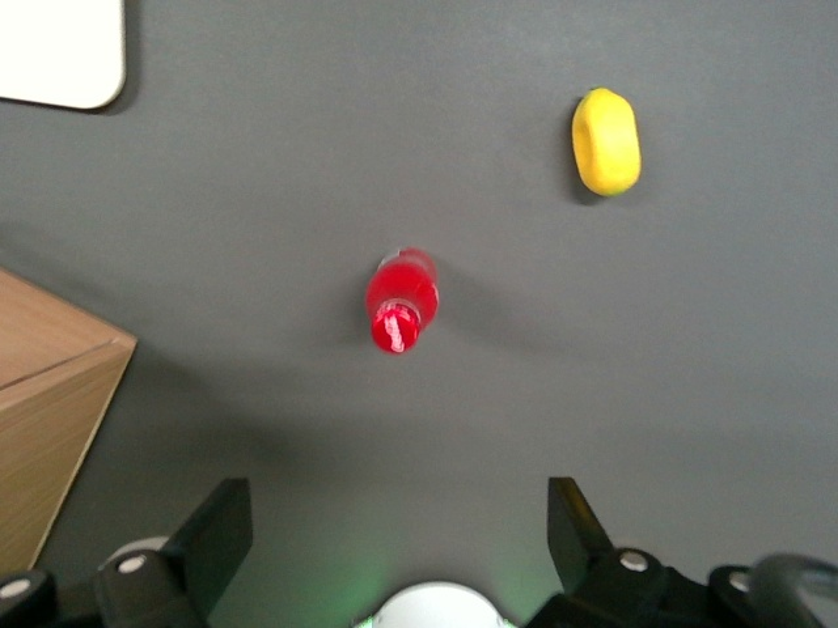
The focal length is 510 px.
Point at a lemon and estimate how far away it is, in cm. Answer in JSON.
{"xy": [606, 144], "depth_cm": 38.9}
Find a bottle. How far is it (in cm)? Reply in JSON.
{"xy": [402, 295], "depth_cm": 31.7}
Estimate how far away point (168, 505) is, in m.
0.512
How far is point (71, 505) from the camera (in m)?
0.510
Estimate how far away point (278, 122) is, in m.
0.427
